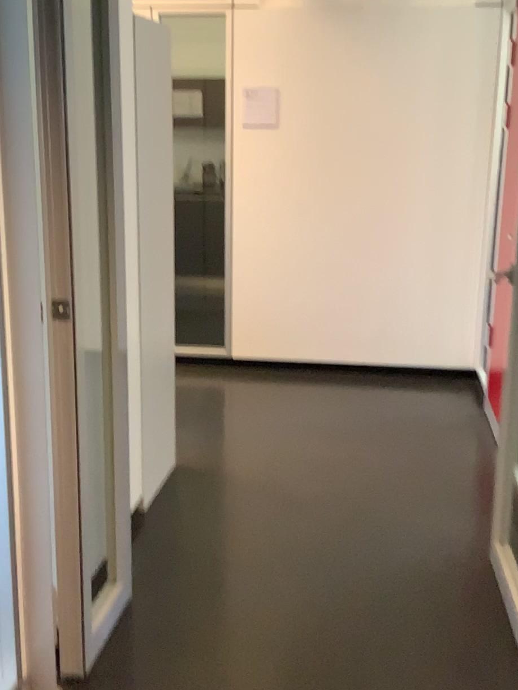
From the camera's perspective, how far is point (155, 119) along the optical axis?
11.3 ft

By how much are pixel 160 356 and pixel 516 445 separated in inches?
57.8

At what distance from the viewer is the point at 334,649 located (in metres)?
2.67

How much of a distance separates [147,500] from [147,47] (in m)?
1.75

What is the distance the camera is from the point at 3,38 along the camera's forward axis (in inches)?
81.0

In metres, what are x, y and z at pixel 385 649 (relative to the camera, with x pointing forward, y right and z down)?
(2.68, 0.37, 0.90)

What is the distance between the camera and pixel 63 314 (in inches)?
91.3

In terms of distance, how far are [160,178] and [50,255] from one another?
138 centimetres

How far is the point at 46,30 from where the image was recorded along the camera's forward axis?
2.15m

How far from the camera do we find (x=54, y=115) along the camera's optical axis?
221cm

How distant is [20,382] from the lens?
2.29 m

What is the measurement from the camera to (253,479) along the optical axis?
387 cm

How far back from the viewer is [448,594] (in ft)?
9.79

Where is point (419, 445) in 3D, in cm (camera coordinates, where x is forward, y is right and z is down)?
(430, 76, 48)

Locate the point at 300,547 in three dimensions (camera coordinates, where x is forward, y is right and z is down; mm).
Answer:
(3282, 150, 734)

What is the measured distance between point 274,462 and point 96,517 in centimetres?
158
